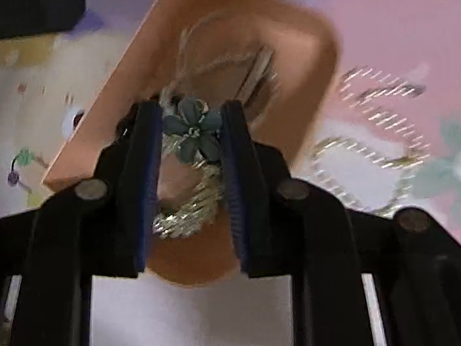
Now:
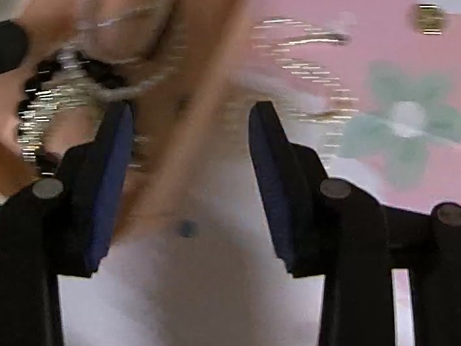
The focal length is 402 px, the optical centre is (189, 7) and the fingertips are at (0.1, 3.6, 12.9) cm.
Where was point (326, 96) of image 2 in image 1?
[403, 143]
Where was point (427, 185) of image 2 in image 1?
out of view
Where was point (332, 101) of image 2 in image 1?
[408, 148]
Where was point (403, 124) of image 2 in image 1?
out of view
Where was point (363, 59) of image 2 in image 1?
[436, 108]
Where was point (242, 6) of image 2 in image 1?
[328, 58]
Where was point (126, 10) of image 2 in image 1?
[221, 61]
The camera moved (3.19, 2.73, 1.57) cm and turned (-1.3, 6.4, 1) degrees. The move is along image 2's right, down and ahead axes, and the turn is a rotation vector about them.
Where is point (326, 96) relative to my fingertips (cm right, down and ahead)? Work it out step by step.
In image 1: (403, 143)
Lens distortion: too large to triangulate
Estimated depth ≈ 21.4 cm
Right of the camera ≈ 7.8 cm
Down from the camera ≈ 5.0 cm
Offset = (right, down, depth) − fingertips = (7.8, 5.0, 21.4) − (0.1, 3.6, 12.9) = (7.7, 1.4, 8.5) cm
Between the fingers? no
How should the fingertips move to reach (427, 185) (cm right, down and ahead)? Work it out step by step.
In image 1: out of view, so can't triangulate
Estimated depth ≈ 17.6 cm
Right of the camera ≈ 13.0 cm
Down from the camera ≈ 9.7 cm
Offset = (right, down, depth) − fingertips = (13.0, 9.7, 17.6) − (0.1, 3.6, 12.9) = (12.9, 6.1, 4.7) cm
Between the fingers? no
